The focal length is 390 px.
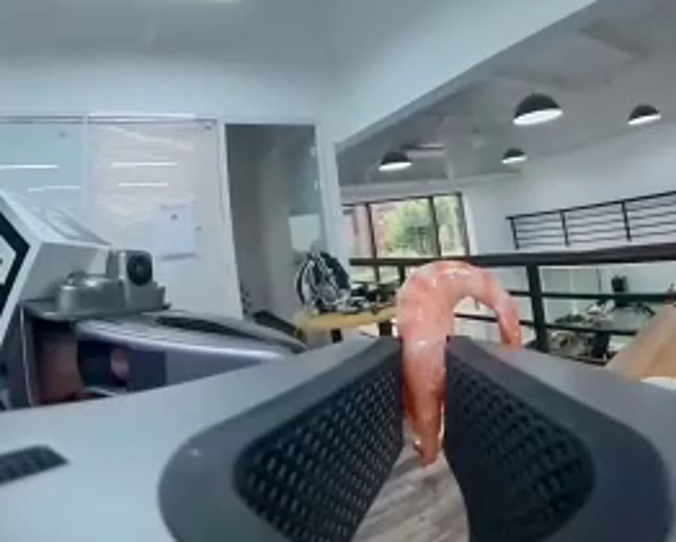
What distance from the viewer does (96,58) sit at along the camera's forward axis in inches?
100.60

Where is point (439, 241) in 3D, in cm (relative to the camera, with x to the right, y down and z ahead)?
(202.5, -55.2, 774.5)

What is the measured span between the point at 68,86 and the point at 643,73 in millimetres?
6947

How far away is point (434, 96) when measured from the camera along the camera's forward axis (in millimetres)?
2260

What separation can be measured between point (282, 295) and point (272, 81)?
3.08 m

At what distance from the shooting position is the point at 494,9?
1580 mm

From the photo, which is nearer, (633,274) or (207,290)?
(207,290)

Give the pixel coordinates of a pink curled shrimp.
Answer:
(437, 326)

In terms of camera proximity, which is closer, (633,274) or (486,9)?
(486,9)

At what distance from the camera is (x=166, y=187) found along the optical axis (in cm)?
287.1

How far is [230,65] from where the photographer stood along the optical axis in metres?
2.94

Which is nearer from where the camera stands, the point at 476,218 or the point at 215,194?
the point at 215,194

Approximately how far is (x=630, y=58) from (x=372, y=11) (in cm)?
433.1

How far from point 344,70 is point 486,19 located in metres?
1.69

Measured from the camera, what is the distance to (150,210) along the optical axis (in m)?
2.84

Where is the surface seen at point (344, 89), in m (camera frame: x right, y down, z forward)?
(0.013, -1.548, 3.154)

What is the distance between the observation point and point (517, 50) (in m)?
1.59

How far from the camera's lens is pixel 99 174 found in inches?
105.17
